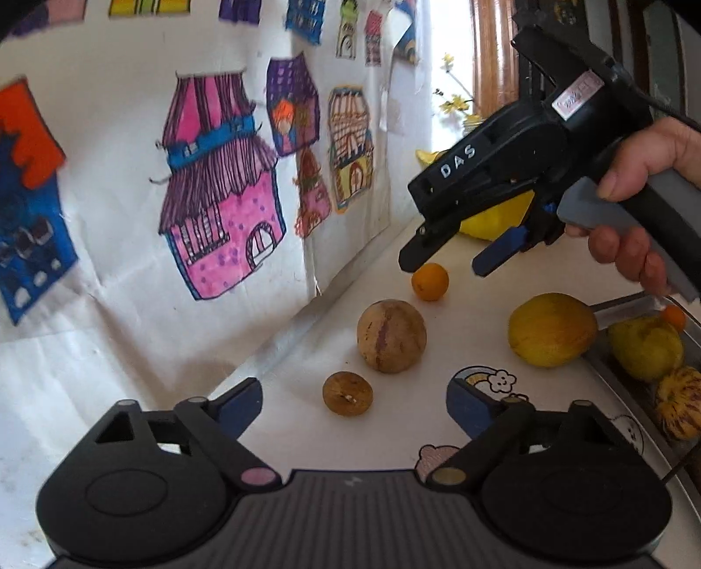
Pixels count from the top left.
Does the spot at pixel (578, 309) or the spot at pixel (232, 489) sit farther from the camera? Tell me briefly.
It would be the spot at pixel (578, 309).

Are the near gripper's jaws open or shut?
Open

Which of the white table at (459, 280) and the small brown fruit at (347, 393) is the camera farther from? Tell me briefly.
The white table.

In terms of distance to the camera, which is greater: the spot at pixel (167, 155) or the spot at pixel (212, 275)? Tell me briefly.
I think the spot at pixel (212, 275).

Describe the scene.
A gripper faces a white surface with several round, fruit-like items in brown, orange and yellow, and a metal tray holding more of them sits at the right. A hand holds another black gripper marked "DAS" above the surface. Colourful drawings of houses cover the white wall on the left.

